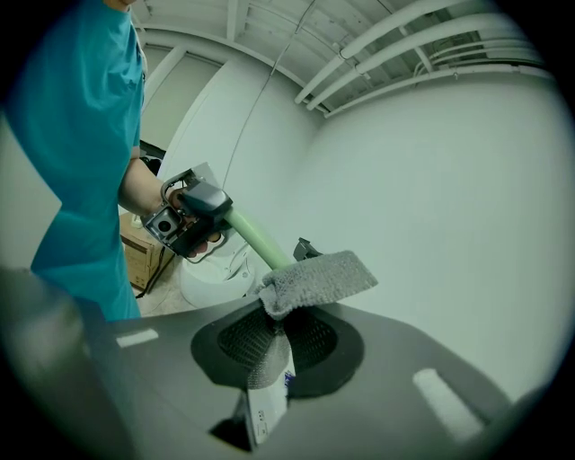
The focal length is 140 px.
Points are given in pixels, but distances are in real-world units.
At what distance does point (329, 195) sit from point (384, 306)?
2.533 ft

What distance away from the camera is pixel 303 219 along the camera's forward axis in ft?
3.702

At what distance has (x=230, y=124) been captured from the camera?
1302mm

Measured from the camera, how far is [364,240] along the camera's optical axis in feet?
1.980

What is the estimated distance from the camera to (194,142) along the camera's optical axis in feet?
4.067

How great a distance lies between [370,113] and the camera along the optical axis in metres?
0.838

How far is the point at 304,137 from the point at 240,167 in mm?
920

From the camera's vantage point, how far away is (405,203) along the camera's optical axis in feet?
1.571

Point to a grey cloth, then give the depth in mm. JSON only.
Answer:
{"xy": [315, 278], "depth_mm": 88}

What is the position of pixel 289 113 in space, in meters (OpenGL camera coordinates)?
(0.071, 1.449, -1.450)

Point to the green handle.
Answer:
(253, 238)

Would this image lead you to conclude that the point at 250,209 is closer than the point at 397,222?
No

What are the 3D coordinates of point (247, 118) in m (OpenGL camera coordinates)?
(-0.433, 1.285, -1.332)

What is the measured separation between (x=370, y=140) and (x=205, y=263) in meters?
1.772

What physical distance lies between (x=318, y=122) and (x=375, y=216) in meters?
1.709

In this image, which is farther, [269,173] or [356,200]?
[269,173]

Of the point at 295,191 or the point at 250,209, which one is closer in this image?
the point at 295,191

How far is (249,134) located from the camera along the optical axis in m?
1.409

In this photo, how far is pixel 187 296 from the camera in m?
1.034
